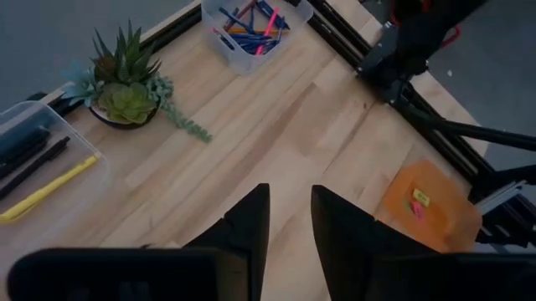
Measured at the fingertips, my distance to the yellow pencil at column 19, row 209 is 0.428 meters.
